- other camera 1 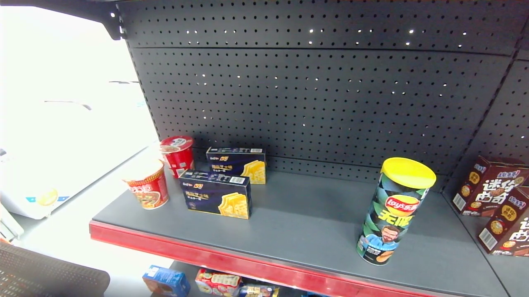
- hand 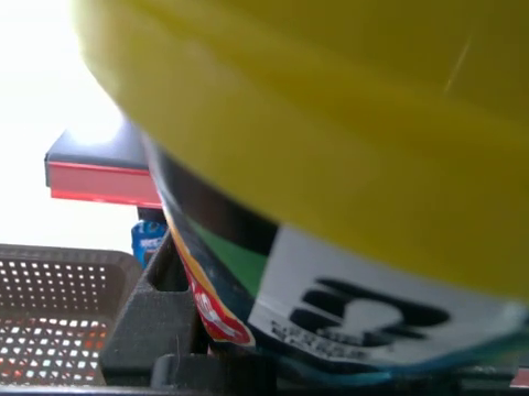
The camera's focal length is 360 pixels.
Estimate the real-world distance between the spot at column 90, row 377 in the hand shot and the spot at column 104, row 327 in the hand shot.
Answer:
It's about 0.046 meters.
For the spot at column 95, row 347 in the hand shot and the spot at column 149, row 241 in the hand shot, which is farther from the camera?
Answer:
The spot at column 149, row 241 in the hand shot, by depth.
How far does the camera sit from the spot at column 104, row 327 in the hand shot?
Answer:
Looks like 0.355 meters.
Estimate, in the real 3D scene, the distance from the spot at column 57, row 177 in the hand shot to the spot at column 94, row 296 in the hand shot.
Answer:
About 0.127 meters, straight-line.
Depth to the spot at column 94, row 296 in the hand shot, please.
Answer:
It's roughly 0.347 meters from the lens.
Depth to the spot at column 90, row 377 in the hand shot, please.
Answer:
Estimated at 0.327 meters.
